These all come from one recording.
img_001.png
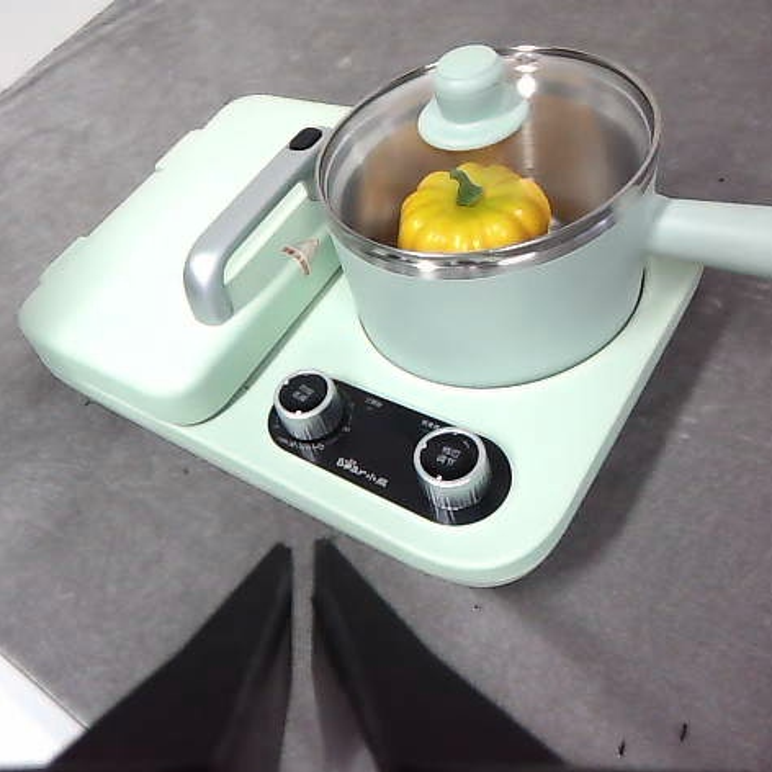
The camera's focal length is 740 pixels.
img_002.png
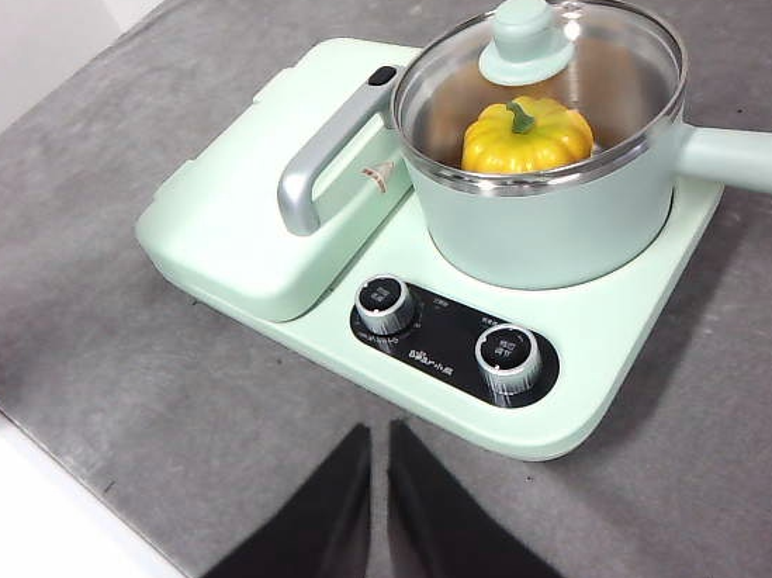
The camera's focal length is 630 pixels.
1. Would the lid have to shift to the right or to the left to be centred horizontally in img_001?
left
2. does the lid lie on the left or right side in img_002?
right
